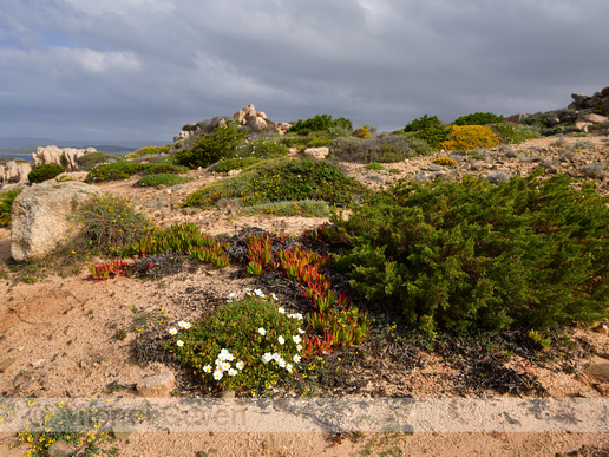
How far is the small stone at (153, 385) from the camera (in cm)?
336.6
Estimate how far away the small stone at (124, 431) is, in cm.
297.9
